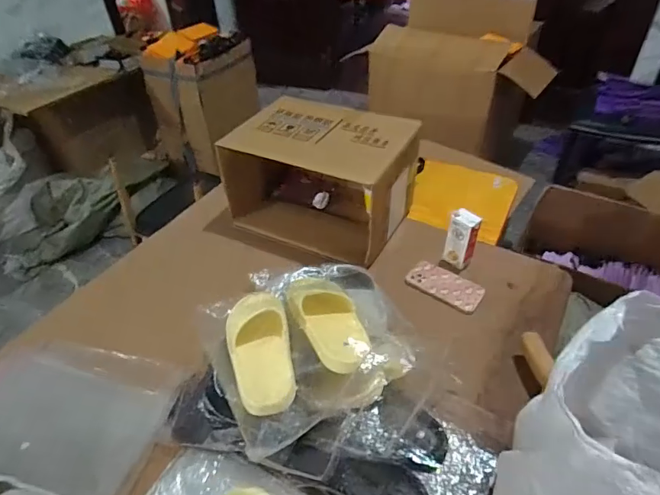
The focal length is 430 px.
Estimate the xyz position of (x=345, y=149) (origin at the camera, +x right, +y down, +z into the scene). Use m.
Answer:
(0.033, -0.209, 0.923)

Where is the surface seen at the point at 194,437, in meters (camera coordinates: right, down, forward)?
(-0.210, 0.296, 0.676)

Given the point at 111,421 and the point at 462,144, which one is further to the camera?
the point at 462,144

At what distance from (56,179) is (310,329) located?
1.766 m

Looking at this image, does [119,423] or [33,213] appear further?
[33,213]

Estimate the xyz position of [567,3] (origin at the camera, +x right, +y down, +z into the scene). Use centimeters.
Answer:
(110.8, -114.0, 202.5)

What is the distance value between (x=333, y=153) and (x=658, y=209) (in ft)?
4.668

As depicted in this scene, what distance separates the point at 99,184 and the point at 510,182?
1618mm

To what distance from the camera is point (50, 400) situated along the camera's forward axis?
75.3cm

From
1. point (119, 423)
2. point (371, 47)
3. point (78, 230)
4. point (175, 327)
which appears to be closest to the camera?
point (119, 423)

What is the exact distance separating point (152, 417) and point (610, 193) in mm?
1903

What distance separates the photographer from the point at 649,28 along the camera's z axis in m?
1.839

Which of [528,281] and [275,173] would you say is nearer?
[528,281]

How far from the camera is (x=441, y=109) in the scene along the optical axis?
2.111 m

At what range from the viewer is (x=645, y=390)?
589mm

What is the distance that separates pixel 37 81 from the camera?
1.857 m

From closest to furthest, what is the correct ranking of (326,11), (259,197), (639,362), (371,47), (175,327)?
(639,362) → (175,327) → (259,197) → (371,47) → (326,11)

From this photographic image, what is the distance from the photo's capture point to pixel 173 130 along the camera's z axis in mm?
2044

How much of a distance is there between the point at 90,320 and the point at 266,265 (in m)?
0.403

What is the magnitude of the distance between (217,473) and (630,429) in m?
0.599

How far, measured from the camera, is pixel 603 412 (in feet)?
2.038

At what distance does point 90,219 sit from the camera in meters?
1.881

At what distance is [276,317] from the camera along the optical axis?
27.63 inches
